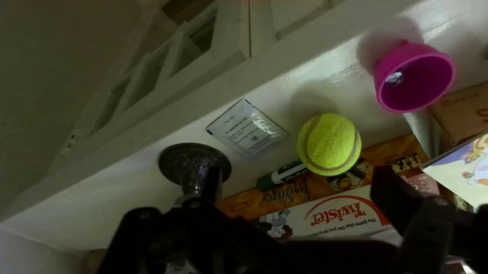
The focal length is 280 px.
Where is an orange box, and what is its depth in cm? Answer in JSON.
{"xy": [244, 202], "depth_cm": 39.4}
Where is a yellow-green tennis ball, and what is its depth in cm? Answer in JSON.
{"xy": [329, 144], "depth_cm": 26.9}
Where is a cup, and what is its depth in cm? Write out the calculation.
Position in the image: (415, 77)
Opposite edges: (390, 49), (431, 103)
Span in pixels = √((431 - 390)² + (103 - 49)²) = 68 px
Actual span ≈ 5.9 cm
Distance = focal length × actual span / span in pixels = 280 × 5.9 / 68 = 24.3 cm
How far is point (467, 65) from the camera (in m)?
0.252
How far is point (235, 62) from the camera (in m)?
0.367
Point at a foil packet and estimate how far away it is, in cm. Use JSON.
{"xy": [249, 129], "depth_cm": 31.2}
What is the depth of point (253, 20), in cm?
44.5
